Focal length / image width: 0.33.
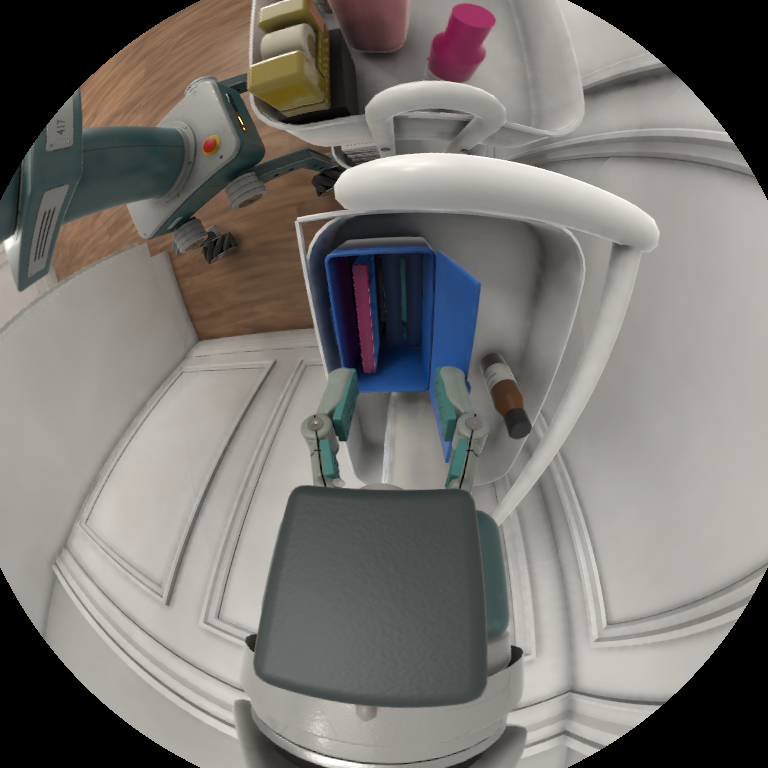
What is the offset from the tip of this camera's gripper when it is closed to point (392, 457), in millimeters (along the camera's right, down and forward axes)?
(3, 72, 138)

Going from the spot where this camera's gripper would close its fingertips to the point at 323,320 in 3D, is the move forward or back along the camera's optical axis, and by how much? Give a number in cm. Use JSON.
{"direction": "forward", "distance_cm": 11.2}

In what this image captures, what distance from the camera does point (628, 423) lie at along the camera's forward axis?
0.218 metres

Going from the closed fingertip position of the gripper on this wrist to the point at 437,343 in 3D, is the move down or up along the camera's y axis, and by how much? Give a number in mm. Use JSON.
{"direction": "up", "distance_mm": 36}

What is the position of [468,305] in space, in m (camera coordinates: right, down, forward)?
(0.041, -0.038, 0.116)

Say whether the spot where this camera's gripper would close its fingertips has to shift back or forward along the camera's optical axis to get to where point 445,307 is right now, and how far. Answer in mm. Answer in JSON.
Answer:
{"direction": "forward", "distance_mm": 42}

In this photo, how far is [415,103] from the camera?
6.4cm

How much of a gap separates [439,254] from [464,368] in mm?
86

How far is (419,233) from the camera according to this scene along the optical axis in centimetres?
23.2

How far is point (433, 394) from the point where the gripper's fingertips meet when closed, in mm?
119

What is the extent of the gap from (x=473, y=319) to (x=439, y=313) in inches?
2.78

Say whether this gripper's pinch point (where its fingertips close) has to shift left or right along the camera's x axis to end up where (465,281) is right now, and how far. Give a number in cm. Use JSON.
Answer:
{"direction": "right", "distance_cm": 3.5}

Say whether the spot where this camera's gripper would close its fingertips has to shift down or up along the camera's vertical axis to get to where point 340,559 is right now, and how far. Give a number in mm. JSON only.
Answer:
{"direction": "down", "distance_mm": 21}

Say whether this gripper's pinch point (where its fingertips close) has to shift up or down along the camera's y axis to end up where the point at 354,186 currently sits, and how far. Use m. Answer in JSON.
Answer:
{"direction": "up", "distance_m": 0.057}

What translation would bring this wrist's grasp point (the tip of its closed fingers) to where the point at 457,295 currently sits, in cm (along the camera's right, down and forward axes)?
(3.5, -5.3, 1.2)

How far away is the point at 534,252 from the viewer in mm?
229

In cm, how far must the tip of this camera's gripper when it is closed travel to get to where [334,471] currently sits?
5.2

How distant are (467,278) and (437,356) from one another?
0.095 metres

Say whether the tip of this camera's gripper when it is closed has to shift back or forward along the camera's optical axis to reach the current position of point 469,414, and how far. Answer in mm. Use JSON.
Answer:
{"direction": "back", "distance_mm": 25}

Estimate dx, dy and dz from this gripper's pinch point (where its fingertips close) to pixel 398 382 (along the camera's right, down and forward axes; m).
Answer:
(0.010, -0.005, 0.148)
